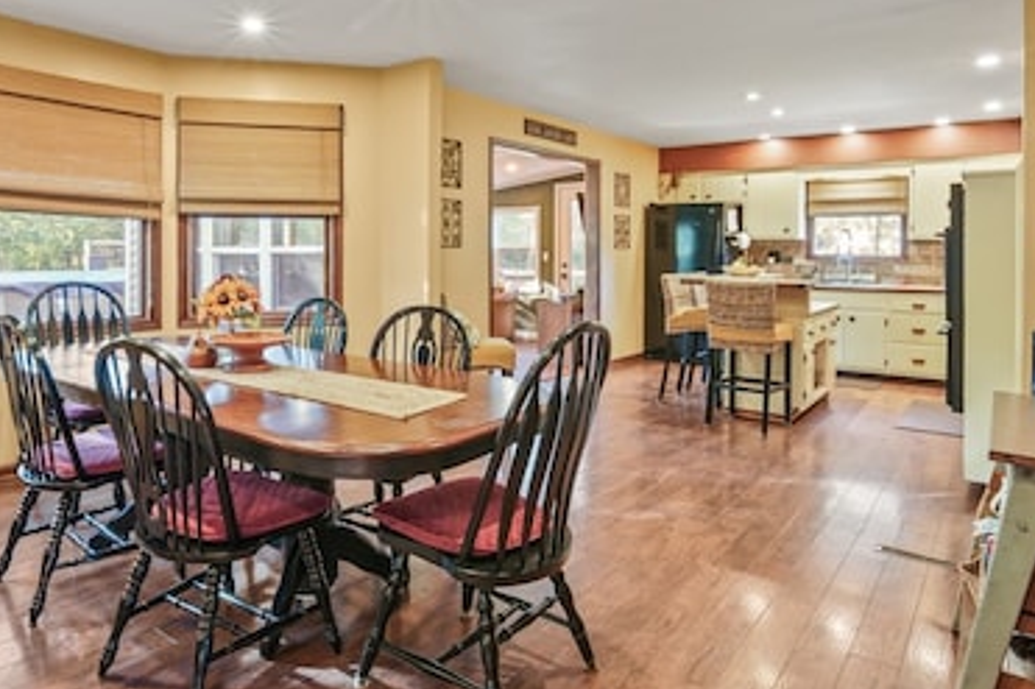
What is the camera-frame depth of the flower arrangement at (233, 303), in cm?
305.5
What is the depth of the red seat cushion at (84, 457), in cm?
256.1
